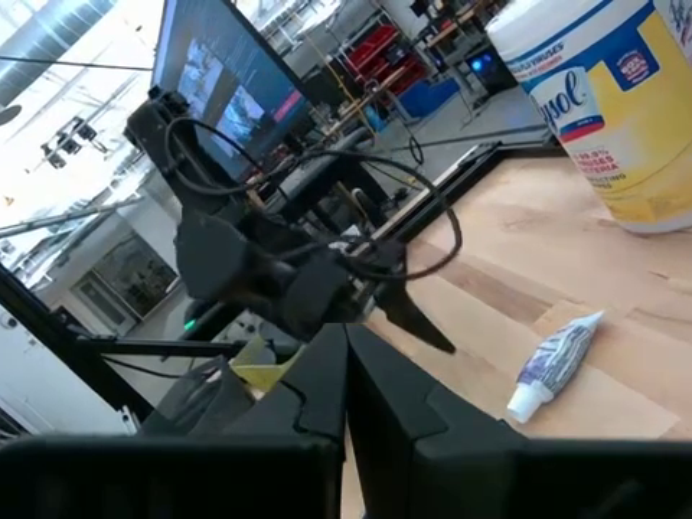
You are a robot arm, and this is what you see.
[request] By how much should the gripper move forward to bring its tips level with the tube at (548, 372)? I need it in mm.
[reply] About 177 mm
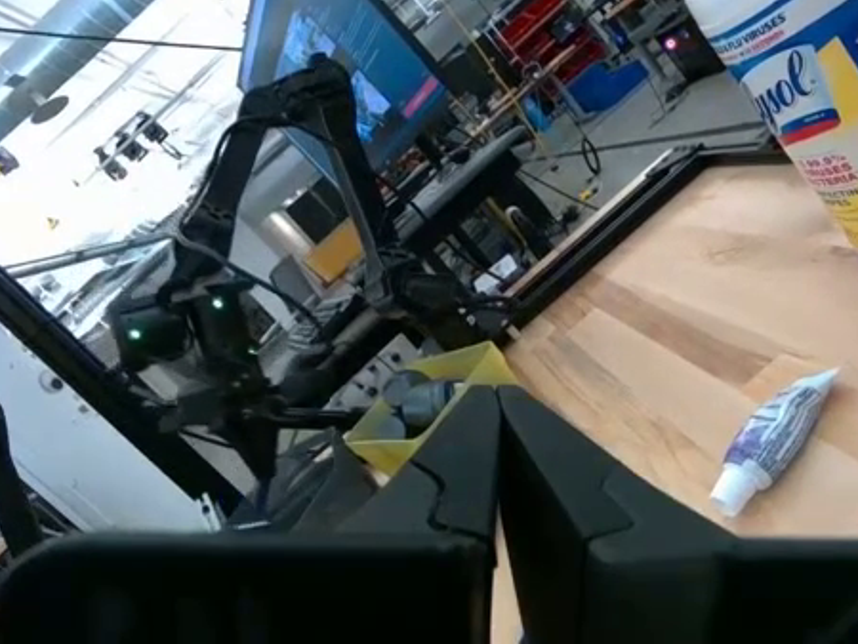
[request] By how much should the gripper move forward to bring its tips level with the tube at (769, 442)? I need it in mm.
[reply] About 179 mm
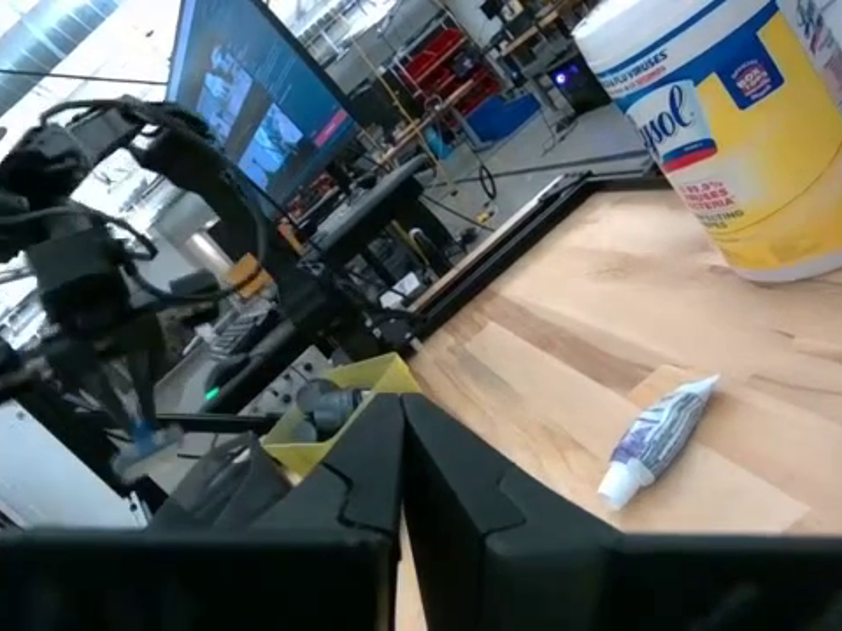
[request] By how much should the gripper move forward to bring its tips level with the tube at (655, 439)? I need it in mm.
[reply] About 183 mm
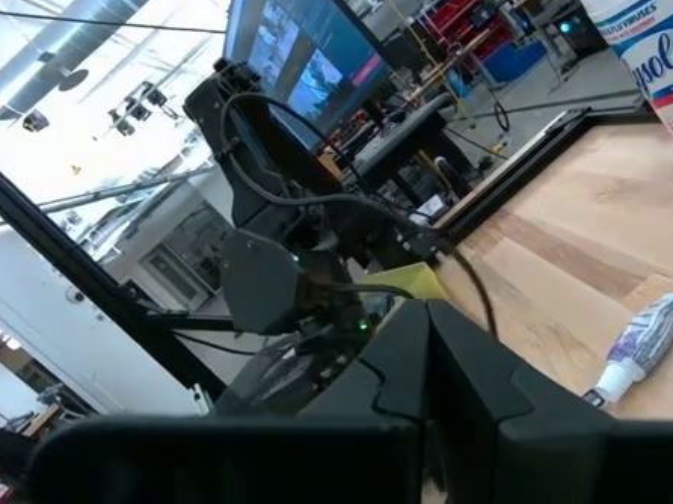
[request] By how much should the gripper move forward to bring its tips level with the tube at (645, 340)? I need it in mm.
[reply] About 181 mm
